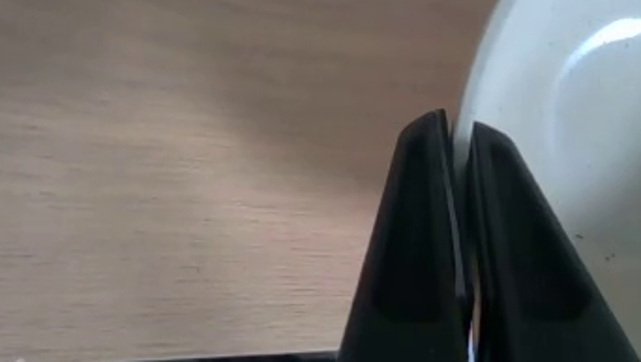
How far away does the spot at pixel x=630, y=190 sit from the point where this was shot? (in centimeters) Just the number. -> 17.2
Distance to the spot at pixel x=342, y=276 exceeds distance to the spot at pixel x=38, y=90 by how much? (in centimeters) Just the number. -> 2.7
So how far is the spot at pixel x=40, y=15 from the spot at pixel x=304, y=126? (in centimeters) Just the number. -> 7.5
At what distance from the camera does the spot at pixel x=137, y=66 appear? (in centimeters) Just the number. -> 17.5
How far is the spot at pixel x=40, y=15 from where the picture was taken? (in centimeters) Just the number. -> 16.8
